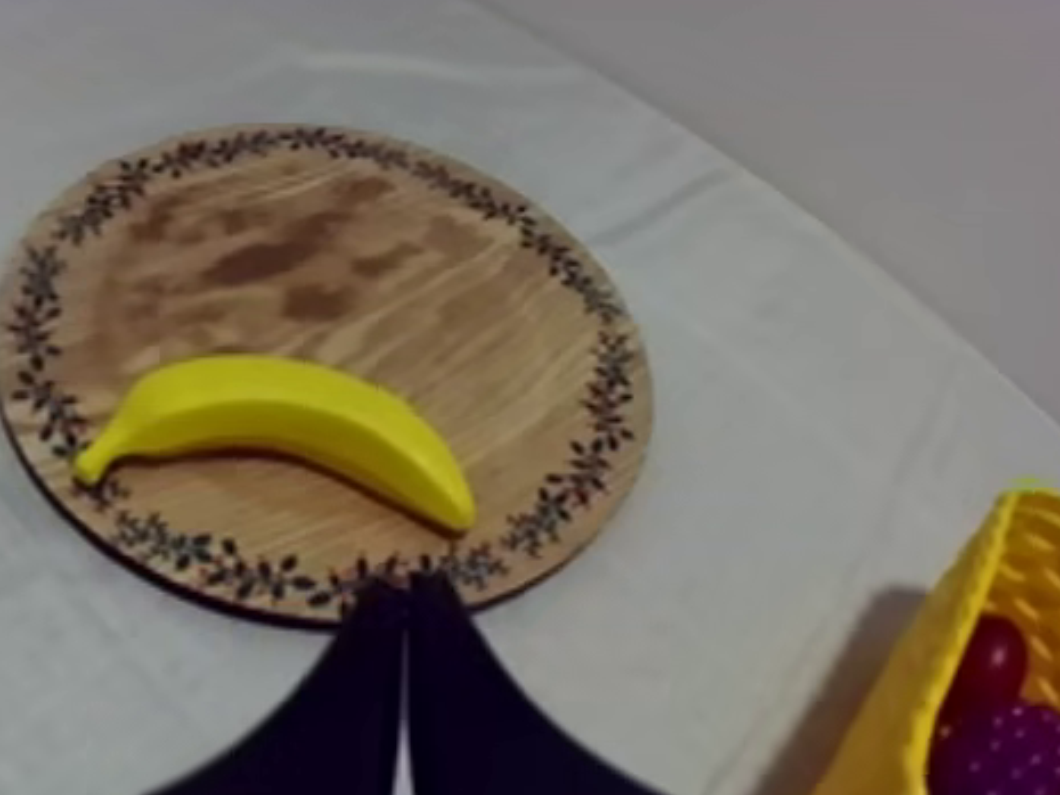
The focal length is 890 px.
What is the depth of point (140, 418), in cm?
31.3
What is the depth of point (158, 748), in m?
0.263
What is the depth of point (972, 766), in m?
0.287
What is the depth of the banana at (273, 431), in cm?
33.4
